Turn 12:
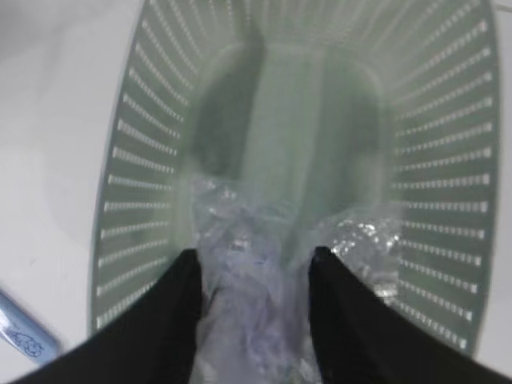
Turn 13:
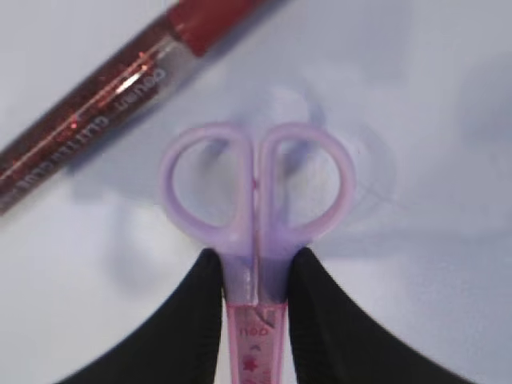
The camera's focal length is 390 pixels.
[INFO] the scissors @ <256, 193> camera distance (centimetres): 12.1
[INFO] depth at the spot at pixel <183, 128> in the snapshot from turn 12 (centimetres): 24.7
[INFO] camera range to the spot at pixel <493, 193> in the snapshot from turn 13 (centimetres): 12.4
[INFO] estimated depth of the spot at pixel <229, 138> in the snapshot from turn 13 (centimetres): 11.9
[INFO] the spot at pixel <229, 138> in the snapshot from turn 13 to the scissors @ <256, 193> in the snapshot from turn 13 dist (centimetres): 1.9
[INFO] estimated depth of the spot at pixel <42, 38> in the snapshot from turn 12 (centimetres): 25.4
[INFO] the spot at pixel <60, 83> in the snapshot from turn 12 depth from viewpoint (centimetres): 25.1
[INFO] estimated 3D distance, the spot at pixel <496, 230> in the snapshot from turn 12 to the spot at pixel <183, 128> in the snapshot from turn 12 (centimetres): 20.7
